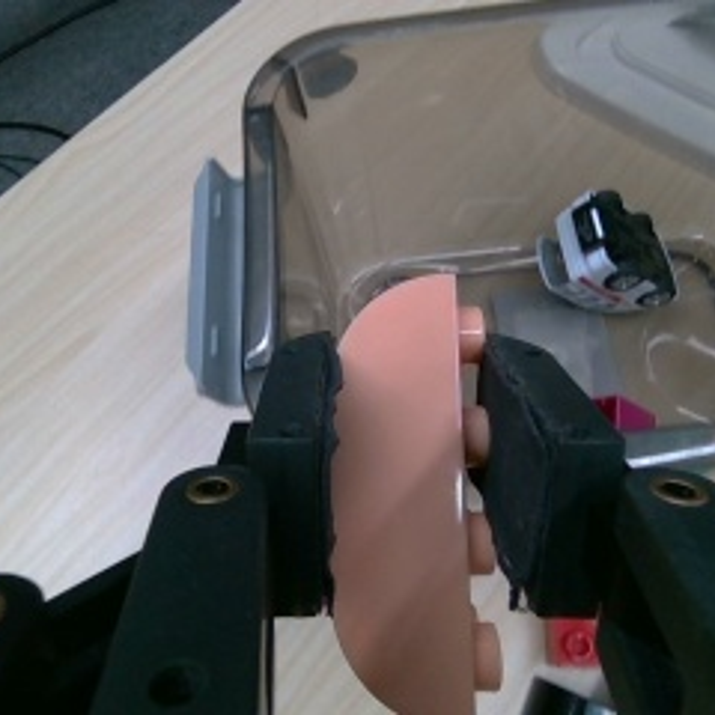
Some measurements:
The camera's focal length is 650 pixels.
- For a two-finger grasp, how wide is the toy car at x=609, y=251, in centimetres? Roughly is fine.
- Best guess: 6 cm.
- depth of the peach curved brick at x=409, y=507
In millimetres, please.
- Roughly 96 mm from the viewpoint.
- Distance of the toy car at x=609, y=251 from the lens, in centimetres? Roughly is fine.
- The toy car at x=609, y=251 sits about 26 cm away.
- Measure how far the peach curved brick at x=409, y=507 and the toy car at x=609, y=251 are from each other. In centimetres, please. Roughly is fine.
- Best guess: 20 cm.
